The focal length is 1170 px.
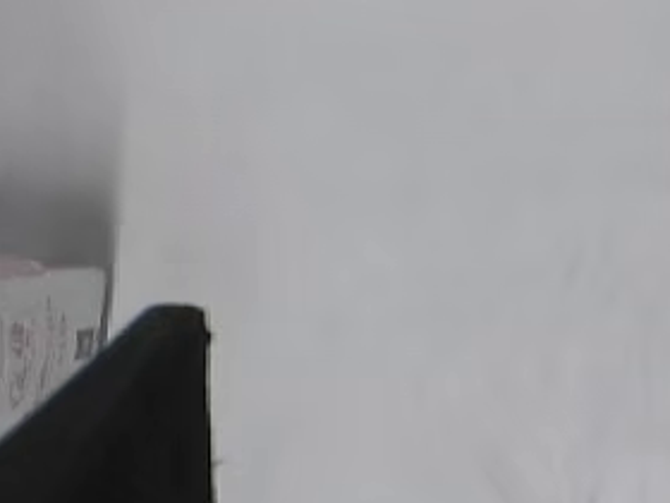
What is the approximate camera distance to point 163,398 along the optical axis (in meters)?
0.11

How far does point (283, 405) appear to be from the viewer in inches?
17.00

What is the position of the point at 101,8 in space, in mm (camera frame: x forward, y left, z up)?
(462, 90, 94)

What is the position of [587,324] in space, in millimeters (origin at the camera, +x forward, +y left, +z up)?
(379, -82, -24)

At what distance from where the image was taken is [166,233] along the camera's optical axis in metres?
0.45

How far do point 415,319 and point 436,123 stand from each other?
0.07 m

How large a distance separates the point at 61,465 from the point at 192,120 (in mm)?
362

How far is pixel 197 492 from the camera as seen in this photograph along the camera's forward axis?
0.12 meters

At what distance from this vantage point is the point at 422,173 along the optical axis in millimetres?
404

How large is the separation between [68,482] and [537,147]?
0.31m

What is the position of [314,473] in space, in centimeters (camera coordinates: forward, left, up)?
(42.7, 0.6, -7.7)

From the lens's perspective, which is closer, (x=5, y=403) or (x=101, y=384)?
(x=101, y=384)

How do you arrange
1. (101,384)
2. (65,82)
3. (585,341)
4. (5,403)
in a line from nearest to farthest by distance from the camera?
1. (101,384)
2. (585,341)
3. (5,403)
4. (65,82)

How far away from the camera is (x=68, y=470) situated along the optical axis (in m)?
0.09

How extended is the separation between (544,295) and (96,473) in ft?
1.00

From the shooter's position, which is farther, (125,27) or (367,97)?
(125,27)

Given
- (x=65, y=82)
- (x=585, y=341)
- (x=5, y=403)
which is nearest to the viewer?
(x=585, y=341)

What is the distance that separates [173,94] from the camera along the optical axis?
0.45 m

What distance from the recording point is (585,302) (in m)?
0.38

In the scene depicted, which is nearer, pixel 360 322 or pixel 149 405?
pixel 149 405

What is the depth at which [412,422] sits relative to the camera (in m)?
0.41

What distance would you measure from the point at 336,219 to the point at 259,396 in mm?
71

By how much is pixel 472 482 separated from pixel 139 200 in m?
0.16
